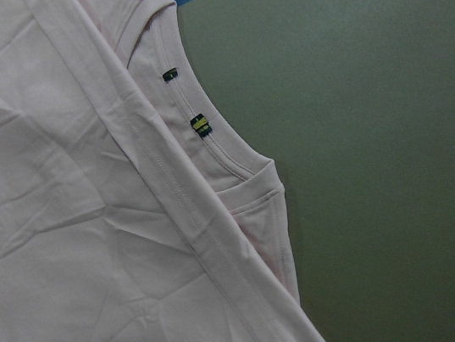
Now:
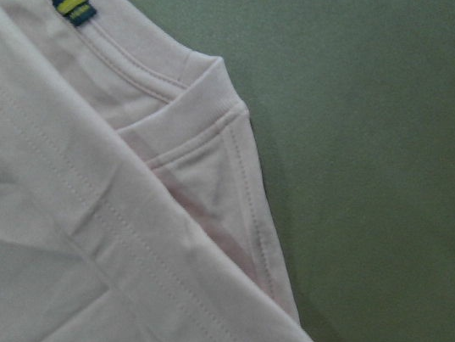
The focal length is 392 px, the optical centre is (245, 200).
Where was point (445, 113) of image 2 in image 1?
[319, 218]
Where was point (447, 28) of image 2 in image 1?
[336, 175]
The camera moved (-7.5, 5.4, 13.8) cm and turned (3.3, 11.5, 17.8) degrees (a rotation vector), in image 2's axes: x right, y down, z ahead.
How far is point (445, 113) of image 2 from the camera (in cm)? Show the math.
Same point in image 1: (319, 218)
Lens distortion: small
Without the rotation = (319, 218) rotated by (-3.3, -11.5, -17.8) degrees = (246, 229)
Shift in x = 246 - 445 = -199 px
Pixels from centre = 246 - 245 = 1 px
Depth = (focal length × move right - pixels from centre × move ahead) / shift = (392 × (-7.5) - 1 × 13.8) / (-199) = (-2940 - 13.8) / (-199) = -2953.8 / (-199) = 14.8 cm
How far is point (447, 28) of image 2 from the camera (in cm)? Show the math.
Same point in image 1: (336, 175)
Lens distortion: small
Without the rotation = (336, 175) rotated by (-3.3, -11.5, -17.8) degrees = (249, 184)
Shift in x = 249 - 447 = -198 px
Pixels from centre = 249 - 245 = 4 px
Depth = (focal length × move right - pixels from centre × move ahead) / shift = (392 × (-7.5) - 4 × 13.8) / (-198) = (-2940 - 55.2) / (-198) = -2995.2 / (-198) = 15.1 cm
